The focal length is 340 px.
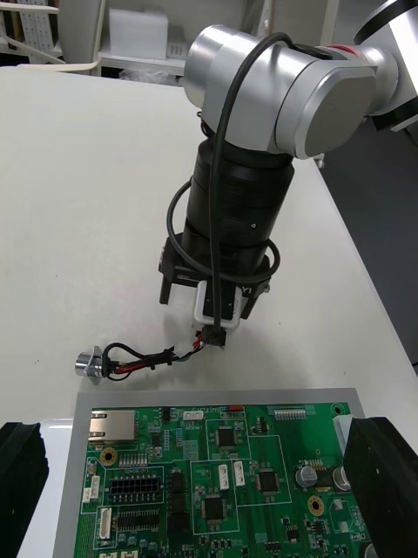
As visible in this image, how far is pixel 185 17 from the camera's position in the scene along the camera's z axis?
228.4 cm

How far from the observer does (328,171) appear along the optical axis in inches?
89.31

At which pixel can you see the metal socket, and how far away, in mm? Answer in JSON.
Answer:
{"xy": [87, 361], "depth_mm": 366}

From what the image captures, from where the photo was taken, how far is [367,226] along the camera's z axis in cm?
196.2

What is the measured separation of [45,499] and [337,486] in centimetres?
25.9

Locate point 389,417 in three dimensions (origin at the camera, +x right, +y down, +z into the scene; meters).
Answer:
(0.216, 0.165, 0.399)

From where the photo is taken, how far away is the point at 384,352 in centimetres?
45.3

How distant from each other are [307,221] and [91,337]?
409 millimetres

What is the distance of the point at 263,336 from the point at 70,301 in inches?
9.97

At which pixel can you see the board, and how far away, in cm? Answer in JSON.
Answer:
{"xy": [218, 472], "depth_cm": 19.6}

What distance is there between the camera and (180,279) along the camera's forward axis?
0.359 m

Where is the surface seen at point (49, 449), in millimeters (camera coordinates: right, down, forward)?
(-154, 169, 332)

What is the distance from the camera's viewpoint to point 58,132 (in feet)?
2.138

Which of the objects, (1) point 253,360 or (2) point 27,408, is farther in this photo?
(1) point 253,360

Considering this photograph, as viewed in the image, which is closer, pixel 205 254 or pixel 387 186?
pixel 205 254

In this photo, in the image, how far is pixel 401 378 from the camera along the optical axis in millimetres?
433

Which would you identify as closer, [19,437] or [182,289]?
[19,437]

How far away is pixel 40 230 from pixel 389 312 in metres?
1.566

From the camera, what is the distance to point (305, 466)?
0.670 ft
